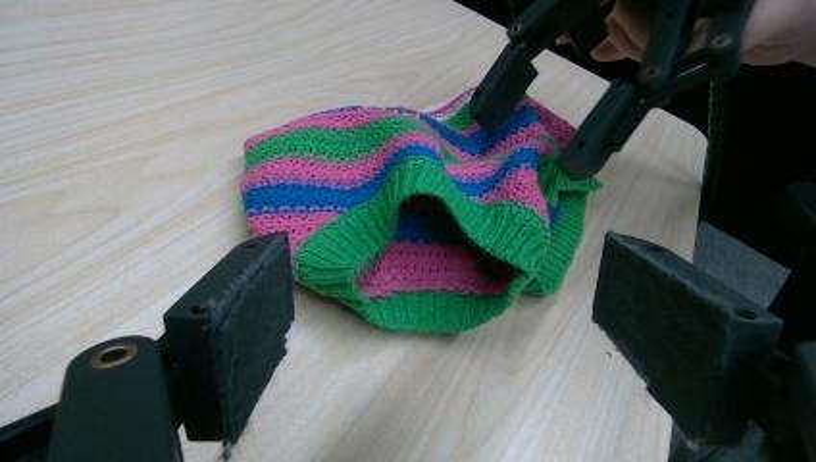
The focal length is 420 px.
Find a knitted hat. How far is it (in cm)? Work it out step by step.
Position in the image: (426, 206)
Edges: (409, 110), (438, 330)
Size in pixels = sqrt((438 - 409)^2 + (330 - 110)^2) = 222 px
Actual size ≈ 10.4 cm
Depth = focal length * actual size / size in pixels = 420 * 10.4 / 222 = 19.7 cm
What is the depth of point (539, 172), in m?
0.200
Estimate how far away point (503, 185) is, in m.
0.175
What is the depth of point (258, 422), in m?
0.136
